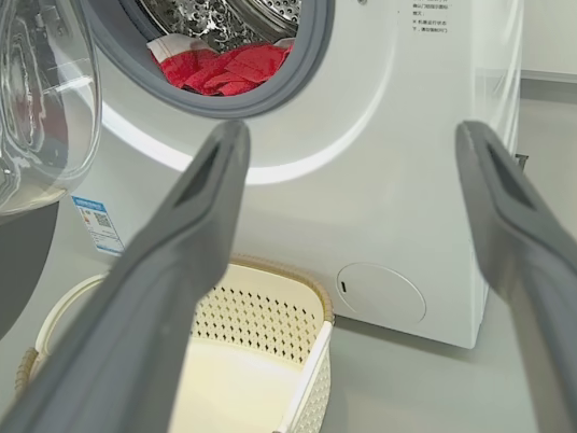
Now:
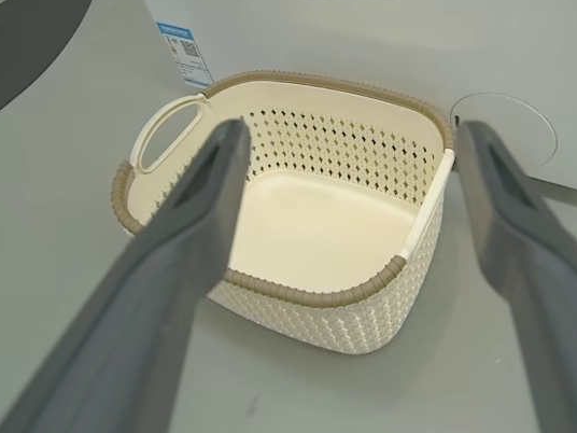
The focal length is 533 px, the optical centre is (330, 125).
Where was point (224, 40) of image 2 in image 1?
[135, 211]
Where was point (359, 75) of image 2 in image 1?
[255, 246]
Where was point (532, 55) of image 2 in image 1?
[393, 234]
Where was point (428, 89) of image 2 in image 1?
[316, 259]
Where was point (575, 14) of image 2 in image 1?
[420, 205]
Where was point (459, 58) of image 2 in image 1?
[337, 234]
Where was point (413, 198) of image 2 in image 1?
[299, 358]
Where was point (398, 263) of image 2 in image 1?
out of view
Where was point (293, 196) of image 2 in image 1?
[196, 360]
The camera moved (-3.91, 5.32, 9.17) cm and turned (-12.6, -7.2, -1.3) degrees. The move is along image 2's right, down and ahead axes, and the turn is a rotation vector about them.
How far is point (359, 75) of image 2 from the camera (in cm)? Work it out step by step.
In image 1: (255, 246)
Lens distortion: small
With the camera's turn undone = (255, 246) rotated by (12.6, 7.2, 1.3) degrees = (322, 125)
Shift in y = 125 - 75 = 50 px
Pixels from centre = 125 - 125 = 0 px
Depth = (focal length * move down - pixels from centre * move ahead) / shift = (533 * 5.32 - 0 * 9.17) / 50 = (2835.56 - 0) / 50 = 2835.56 / 50 = 56.7 cm
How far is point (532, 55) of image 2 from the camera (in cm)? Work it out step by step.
In image 1: (393, 234)
Lens distortion: small
With the camera's turn undone = (393, 234) rotated by (12.6, 7.2, 1.3) degrees = (459, 118)
Shift in x = 459 - 532 = -73 px
Pixels from centre = 459 - 330 = 129 px
Depth = (focal length * move right - pixels from centre * move ahead) / shift = (533 * (-3.91) - 129 * 9.17) / (-73) = (-2084.03 - 1182.93) / (-73) = -3266.96 / (-73) = 44.8 cm
